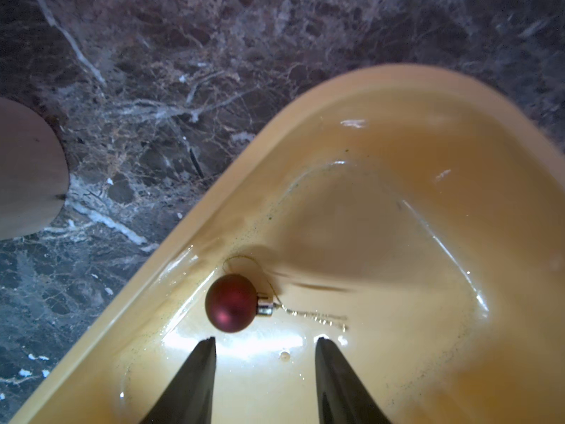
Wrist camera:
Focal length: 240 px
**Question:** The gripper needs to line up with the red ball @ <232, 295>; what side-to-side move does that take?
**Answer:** About 0.017 metres left.

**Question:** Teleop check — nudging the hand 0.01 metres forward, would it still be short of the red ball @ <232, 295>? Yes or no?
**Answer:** Yes.

